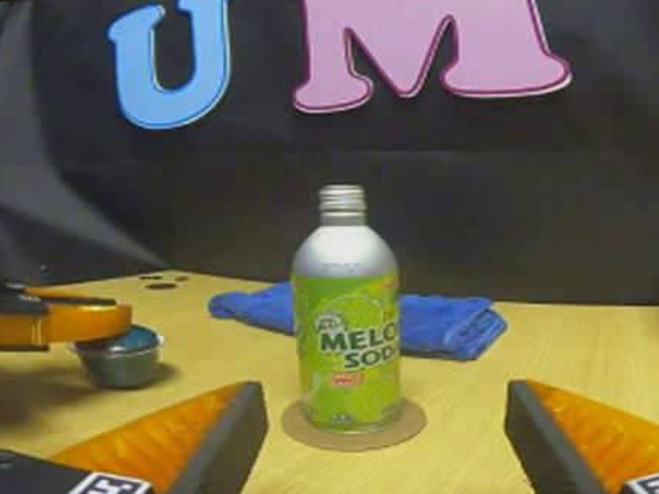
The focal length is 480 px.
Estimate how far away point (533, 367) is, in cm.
38.2
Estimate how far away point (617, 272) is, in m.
0.54
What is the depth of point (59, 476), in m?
0.07
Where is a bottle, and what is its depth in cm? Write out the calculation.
Position in the image: (343, 260)
Edge pixels: (295, 310), (399, 307)
Size in the image = sqrt((399 - 295)**2 + (310 - 307)**2) = 104 px
True size ~ 6.0 cm
Distance from the camera = focal length * true size / size in the image = 480 * 6.0 / 104 = 27.7 cm
